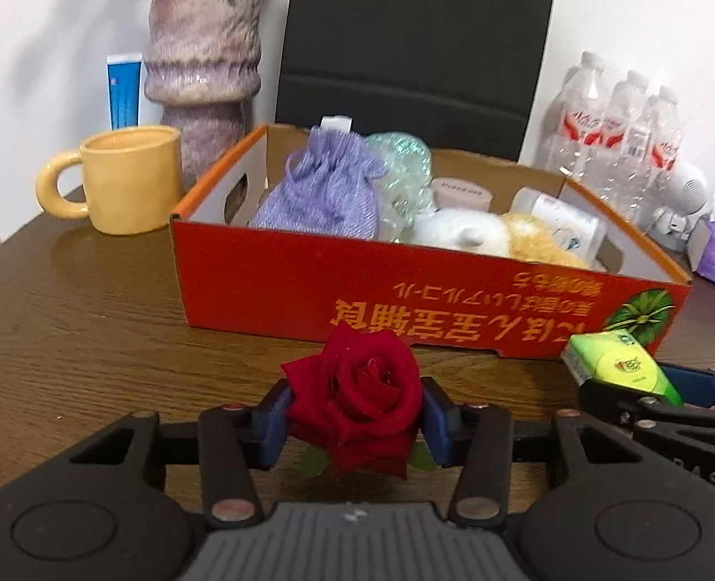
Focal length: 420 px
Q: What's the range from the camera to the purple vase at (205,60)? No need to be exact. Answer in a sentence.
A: The camera sees the purple vase at (205,60) at a depth of 34 centimetres.
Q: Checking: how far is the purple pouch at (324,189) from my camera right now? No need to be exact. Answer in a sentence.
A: In camera coordinates, the purple pouch at (324,189) has a depth of 27 centimetres.
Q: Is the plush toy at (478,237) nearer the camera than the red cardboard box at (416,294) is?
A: no
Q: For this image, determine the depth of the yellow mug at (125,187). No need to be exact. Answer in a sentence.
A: In this image, the depth of the yellow mug at (125,187) is roughly 30 centimetres.
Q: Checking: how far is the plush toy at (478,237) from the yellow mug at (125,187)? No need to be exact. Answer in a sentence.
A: A straight line from the plush toy at (478,237) to the yellow mug at (125,187) would be 27 centimetres long.
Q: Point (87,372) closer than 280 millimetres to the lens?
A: yes
